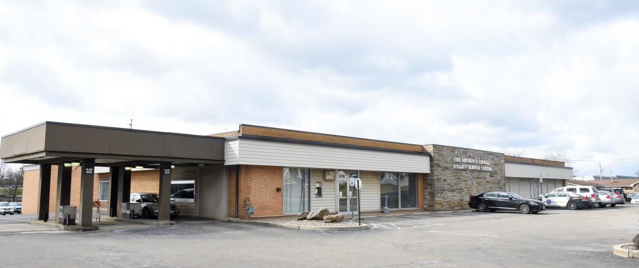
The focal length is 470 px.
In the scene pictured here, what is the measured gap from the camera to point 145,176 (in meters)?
29.2

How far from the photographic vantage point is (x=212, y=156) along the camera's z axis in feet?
69.7

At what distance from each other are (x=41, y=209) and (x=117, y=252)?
12205 millimetres

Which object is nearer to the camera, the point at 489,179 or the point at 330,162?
the point at 330,162

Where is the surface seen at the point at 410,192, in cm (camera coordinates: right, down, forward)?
(581, 377, 3023)

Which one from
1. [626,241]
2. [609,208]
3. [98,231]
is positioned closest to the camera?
[626,241]

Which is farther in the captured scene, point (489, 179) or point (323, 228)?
point (489, 179)

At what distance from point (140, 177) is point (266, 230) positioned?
15.2m

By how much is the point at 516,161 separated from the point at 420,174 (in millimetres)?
13127

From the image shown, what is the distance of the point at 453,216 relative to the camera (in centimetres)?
2578

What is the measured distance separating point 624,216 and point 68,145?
2597 cm

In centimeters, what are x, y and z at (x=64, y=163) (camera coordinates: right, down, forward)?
(-1059, 121, 1964)

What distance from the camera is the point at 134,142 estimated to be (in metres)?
18.7

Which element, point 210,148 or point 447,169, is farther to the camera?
point 447,169

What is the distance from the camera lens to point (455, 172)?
105 ft

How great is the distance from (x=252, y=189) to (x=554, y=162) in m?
35.8

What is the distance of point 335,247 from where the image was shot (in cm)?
1303

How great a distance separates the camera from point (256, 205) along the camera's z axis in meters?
21.7

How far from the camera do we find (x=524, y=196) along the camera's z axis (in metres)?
41.6

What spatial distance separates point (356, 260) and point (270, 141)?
38.9 feet

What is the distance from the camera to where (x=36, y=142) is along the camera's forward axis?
17.2 m

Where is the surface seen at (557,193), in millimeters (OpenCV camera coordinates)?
(16767, 4214, 33250)

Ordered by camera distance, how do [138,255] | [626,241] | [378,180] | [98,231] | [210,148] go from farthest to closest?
[378,180] > [210,148] > [98,231] > [626,241] > [138,255]
